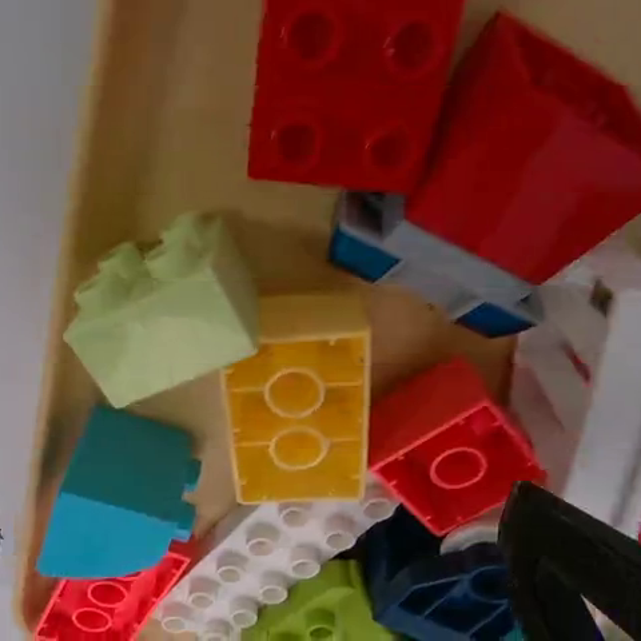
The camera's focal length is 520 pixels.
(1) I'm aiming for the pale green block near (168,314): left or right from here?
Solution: Left
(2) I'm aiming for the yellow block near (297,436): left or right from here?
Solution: Right
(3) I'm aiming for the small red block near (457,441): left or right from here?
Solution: Right
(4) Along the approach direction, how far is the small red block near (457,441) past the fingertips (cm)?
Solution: 2.7 cm
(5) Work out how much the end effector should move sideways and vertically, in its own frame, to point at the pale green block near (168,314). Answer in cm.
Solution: 1.4 cm to the left, 3.2 cm up
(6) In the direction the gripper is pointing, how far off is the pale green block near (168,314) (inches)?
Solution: 0.7 in
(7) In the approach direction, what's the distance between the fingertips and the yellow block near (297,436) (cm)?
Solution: 2.9 cm
